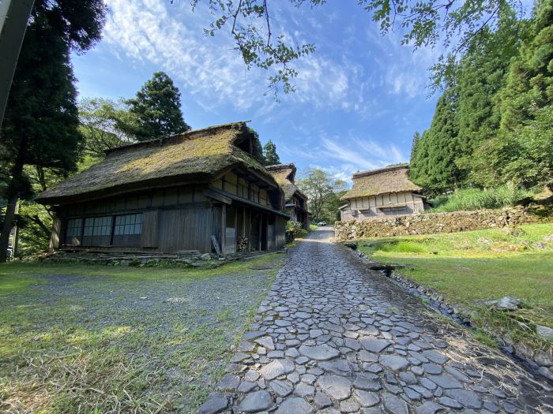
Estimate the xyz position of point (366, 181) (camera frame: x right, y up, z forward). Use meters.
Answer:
(10.35, 2.92, 25.77)

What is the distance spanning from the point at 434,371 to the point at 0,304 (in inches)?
261

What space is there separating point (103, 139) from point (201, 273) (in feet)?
62.9

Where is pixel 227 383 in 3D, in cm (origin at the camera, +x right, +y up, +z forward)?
(-41, -151, 190)

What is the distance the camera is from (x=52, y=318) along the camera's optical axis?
10.6 ft

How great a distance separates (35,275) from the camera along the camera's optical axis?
23.0ft

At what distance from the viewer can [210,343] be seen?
2.55 metres

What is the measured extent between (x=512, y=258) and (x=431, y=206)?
1923 centimetres

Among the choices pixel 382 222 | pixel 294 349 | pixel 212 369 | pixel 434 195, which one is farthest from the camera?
pixel 434 195

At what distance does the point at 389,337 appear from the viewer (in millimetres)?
2711

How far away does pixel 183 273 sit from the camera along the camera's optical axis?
7.02 m

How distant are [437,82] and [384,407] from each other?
692cm

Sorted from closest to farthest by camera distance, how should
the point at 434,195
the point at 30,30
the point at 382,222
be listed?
the point at 30,30, the point at 382,222, the point at 434,195

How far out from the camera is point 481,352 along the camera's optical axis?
2.42 m

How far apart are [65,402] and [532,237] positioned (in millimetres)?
14237

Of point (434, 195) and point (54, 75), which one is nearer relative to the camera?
point (54, 75)

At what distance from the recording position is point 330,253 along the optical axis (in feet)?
35.8

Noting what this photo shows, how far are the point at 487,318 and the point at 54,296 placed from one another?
7481 millimetres

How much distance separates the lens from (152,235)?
918cm

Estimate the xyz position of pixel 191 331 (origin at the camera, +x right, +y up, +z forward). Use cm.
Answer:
(-108, -158, 283)

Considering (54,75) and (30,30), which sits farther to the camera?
(54,75)

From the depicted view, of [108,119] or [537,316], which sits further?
[108,119]

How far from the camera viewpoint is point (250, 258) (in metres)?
10.1
